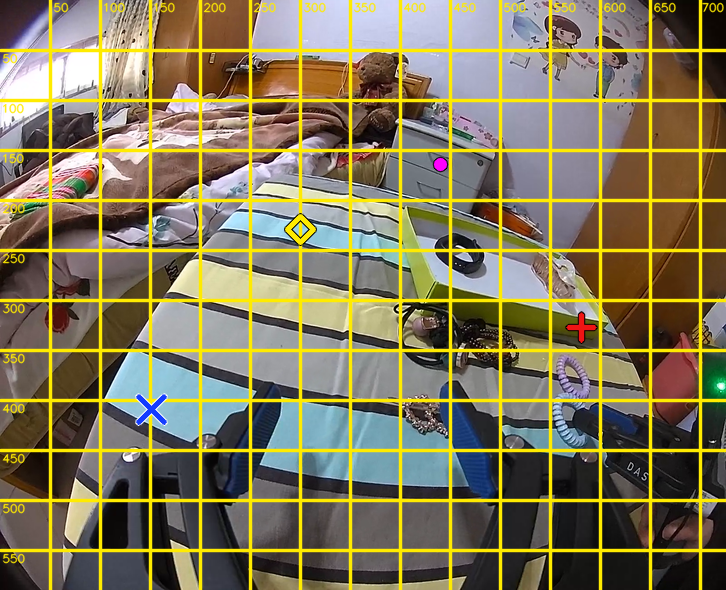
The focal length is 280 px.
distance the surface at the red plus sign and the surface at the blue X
About 16.1 in
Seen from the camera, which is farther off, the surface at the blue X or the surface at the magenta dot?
The surface at the magenta dot
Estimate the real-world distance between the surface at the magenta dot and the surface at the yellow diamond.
About 34.8 in
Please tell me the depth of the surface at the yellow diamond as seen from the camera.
About 11.2 in
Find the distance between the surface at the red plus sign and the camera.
About 10.0 in
